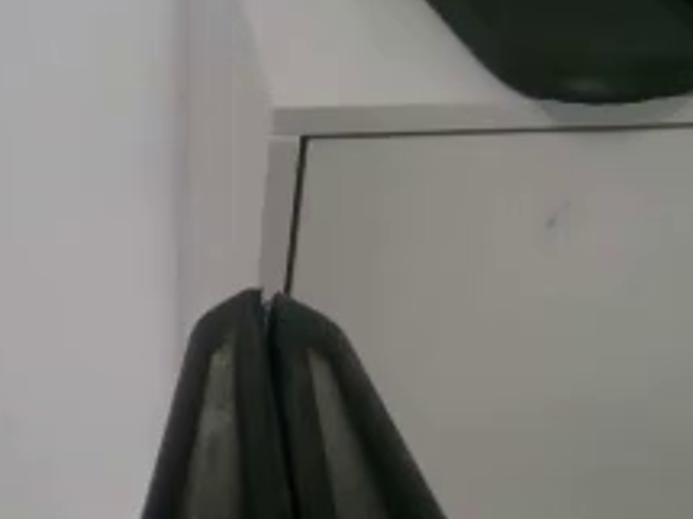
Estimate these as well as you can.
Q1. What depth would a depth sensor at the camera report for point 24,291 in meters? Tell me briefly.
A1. 0.650m, roughly.

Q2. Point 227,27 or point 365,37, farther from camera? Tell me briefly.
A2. That would be point 227,27.

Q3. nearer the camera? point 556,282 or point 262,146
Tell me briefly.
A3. Point 262,146.

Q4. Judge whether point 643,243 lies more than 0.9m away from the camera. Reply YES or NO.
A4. NO

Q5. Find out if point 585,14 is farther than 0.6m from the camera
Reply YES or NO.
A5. NO

